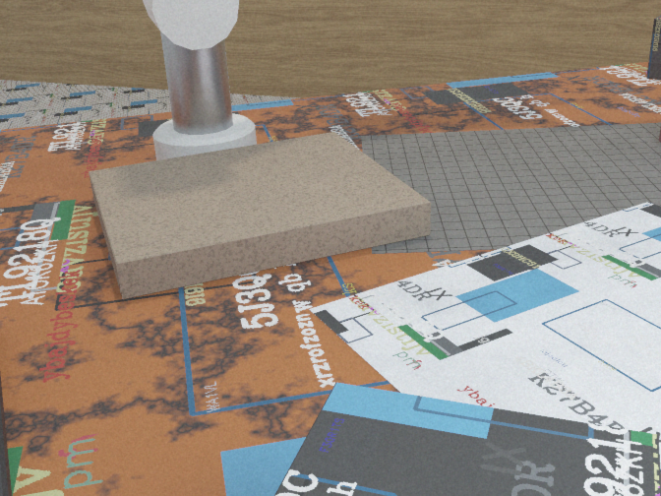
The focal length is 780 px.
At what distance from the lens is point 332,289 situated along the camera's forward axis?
1.660 feet

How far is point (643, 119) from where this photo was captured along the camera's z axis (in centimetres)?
79.9

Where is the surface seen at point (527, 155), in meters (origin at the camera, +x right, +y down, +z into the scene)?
(0.180, -0.085, 0.719)

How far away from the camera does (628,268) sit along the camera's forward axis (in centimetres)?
51.3

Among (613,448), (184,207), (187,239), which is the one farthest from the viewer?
(184,207)

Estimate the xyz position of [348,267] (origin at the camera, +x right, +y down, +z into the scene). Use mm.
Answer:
(12, 13, 534)

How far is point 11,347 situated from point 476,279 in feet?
0.953

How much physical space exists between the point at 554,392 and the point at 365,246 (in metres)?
0.195

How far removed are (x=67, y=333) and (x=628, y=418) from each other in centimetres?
31.8

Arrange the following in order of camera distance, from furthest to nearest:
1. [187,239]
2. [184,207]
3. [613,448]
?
[184,207], [187,239], [613,448]

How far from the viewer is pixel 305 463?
0.850 feet

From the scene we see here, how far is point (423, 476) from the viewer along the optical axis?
0.824 feet

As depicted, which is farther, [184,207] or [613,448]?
[184,207]

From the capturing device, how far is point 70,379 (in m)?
0.427

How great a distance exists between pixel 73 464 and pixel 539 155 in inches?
19.93

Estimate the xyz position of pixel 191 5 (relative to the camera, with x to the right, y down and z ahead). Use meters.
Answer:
(-0.116, -0.202, 0.647)

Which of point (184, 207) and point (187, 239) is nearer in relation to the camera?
point (187, 239)

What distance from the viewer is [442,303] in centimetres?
48.3

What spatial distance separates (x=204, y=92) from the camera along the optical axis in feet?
2.269

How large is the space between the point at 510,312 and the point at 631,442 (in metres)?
0.209

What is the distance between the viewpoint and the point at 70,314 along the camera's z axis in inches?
19.37

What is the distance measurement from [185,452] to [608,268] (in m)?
0.301
